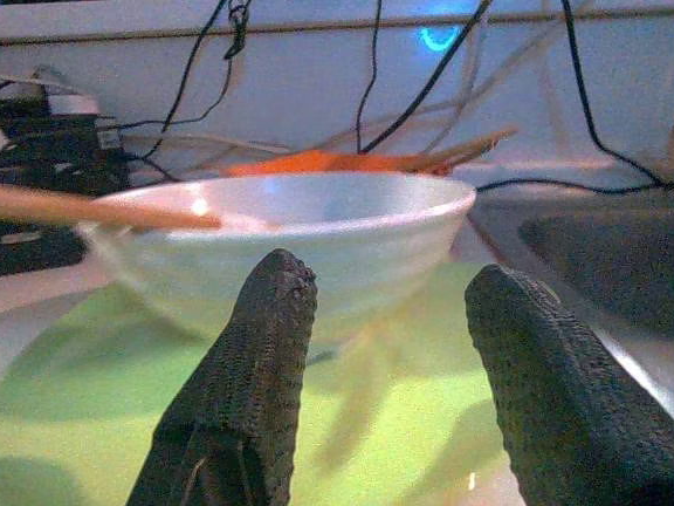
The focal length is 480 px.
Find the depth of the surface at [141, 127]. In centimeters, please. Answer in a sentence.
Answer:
From the lens, the surface at [141, 127] is about 60.9 centimeters away.
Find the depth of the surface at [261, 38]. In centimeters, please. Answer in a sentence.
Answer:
From the lens, the surface at [261, 38] is about 55.5 centimeters away.
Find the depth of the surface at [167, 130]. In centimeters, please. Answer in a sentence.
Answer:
From the lens, the surface at [167, 130] is about 60.5 centimeters away.
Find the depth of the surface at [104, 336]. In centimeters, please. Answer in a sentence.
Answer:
From the lens, the surface at [104, 336] is about 20.2 centimeters away.
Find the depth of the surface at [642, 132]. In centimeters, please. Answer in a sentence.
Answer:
From the lens, the surface at [642, 132] is about 54.1 centimeters away.
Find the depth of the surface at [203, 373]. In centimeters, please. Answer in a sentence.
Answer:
From the lens, the surface at [203, 373] is about 6.8 centimeters away.
